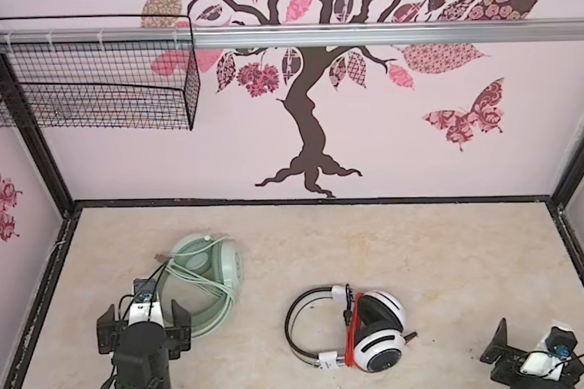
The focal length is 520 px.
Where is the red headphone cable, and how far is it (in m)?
(354, 312), 0.952 m
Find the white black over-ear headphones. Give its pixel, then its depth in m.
(378, 335), 0.899 m
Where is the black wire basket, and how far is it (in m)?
(138, 71), 0.959 m
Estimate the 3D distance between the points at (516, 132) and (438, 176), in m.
0.19
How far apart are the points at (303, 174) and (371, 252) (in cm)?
25.2
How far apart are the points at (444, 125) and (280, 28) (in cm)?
42.6
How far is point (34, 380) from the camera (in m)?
0.96
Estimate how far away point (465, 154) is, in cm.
119.1
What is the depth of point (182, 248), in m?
1.03
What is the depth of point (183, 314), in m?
0.80
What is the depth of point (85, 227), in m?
1.21
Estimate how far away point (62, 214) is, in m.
1.25
